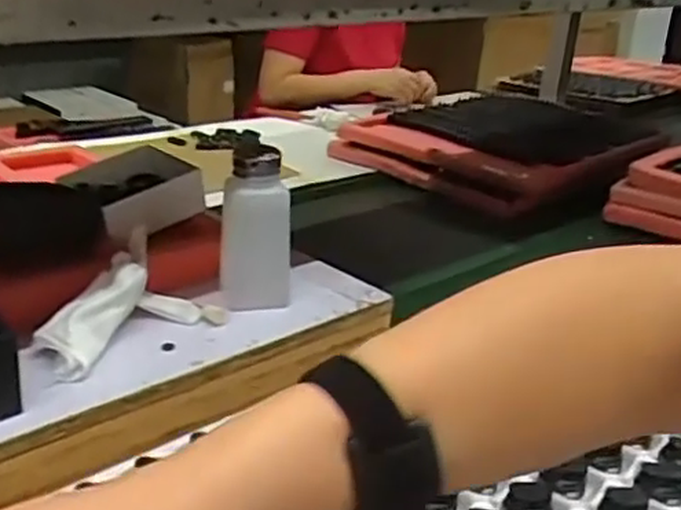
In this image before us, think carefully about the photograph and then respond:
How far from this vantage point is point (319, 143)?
1.50m

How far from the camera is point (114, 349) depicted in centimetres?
57.0

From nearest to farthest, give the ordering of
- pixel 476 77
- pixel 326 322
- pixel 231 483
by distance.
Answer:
pixel 231 483 → pixel 326 322 → pixel 476 77

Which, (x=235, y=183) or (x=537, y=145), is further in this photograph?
(x=537, y=145)

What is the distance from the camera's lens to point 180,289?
0.69 metres

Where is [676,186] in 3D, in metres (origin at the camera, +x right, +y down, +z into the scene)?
(0.430, -0.090, 1.052)

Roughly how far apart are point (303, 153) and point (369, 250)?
40.0 centimetres

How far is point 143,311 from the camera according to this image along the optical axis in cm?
62.6

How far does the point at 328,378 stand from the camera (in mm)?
302

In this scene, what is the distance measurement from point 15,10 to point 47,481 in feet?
0.98

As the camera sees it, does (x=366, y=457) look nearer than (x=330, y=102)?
Yes

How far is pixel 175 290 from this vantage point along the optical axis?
0.69 m

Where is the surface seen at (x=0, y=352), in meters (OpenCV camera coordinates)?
(-0.217, 0.063, 0.478)

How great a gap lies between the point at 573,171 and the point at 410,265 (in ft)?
0.93

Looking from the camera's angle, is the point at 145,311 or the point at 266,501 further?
the point at 145,311

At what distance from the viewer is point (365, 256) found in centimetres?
112.4

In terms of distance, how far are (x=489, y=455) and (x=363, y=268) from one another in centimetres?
80.8

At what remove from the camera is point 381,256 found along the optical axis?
1124 mm

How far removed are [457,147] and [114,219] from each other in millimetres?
723

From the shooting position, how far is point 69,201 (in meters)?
0.68

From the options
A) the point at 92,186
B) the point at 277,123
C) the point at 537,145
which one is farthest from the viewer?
the point at 277,123

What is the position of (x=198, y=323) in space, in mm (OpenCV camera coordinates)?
(-116, 56, 624)

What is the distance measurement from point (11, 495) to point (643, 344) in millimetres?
383
